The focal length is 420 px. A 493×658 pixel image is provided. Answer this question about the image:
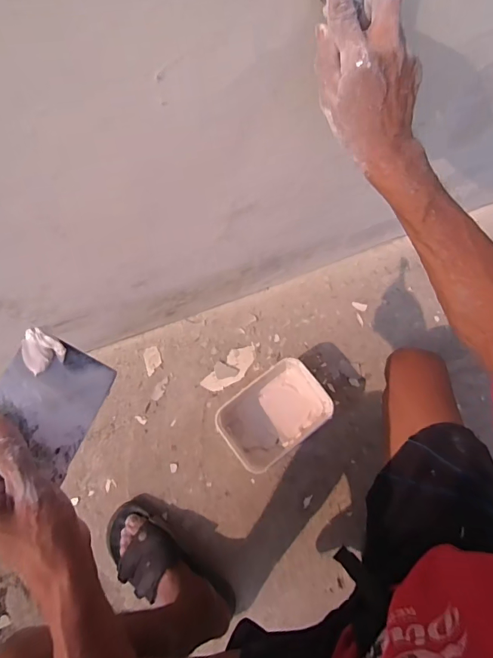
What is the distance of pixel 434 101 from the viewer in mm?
552

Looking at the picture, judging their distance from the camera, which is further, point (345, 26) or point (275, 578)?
point (275, 578)

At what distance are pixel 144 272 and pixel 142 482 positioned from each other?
1.374 feet

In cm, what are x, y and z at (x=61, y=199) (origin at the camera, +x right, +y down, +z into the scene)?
(-20.5, -14.3, 46.2)

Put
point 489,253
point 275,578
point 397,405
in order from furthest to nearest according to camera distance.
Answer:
point 275,578 → point 397,405 → point 489,253

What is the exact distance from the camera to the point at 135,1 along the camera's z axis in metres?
0.304

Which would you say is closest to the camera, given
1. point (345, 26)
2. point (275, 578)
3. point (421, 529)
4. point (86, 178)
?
point (345, 26)

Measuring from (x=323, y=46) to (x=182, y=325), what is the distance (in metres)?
0.600

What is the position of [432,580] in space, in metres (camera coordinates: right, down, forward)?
(0.159, 0.215, 0.358)

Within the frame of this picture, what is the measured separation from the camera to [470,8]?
42.3 cm

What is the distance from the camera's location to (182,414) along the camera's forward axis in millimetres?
840

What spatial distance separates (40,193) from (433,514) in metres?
0.617

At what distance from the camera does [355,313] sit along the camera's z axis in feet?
2.915

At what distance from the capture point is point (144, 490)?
800mm

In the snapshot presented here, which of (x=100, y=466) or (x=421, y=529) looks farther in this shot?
(x=100, y=466)

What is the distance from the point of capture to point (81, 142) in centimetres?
40.5

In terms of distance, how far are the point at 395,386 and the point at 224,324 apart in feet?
1.184

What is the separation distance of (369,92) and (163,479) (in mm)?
721

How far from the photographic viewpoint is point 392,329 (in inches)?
34.49

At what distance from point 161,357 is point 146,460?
0.202 meters

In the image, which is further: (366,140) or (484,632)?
(366,140)

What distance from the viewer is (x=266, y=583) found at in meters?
0.766

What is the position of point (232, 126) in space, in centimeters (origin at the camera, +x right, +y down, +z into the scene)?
(-1.5, -21.3, 44.1)
